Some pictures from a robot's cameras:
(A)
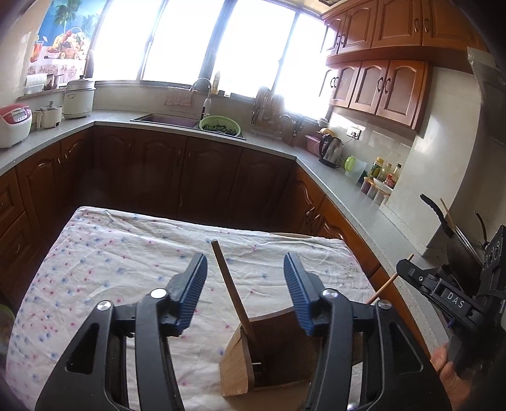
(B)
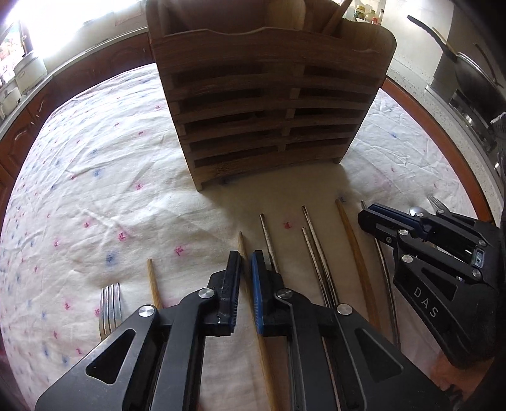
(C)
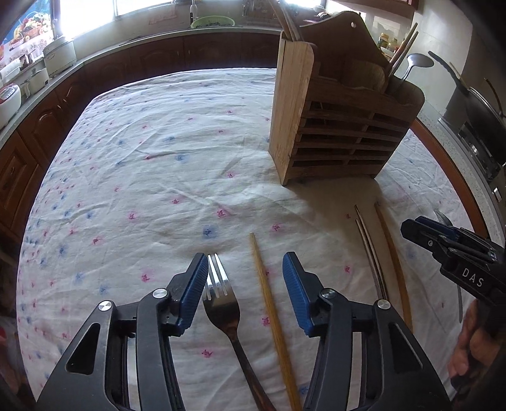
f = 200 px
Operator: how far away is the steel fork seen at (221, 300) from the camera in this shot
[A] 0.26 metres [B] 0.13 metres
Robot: [B]
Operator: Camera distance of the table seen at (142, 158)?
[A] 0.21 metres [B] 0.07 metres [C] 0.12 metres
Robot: [A]
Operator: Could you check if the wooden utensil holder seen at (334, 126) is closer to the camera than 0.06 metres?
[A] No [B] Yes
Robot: [A]
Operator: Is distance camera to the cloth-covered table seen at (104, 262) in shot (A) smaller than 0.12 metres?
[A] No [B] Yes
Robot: [A]
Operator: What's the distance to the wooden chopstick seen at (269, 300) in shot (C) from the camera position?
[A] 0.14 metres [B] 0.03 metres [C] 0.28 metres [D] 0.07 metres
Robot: [A]
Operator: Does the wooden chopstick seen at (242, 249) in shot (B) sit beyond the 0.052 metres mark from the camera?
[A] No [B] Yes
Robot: [B]
